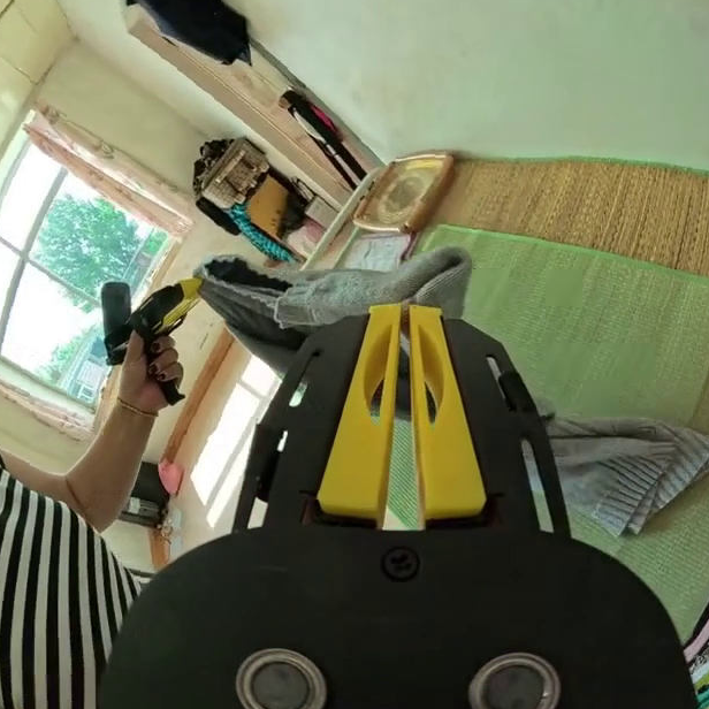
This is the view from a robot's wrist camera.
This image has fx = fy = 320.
lens-to-pixel column 222, row 474 distance (m) ... 2.83
pixel column 198, row 411 depth estimate (m) ... 3.85
estimated depth of pixel column 605, row 145 (m) ... 0.56
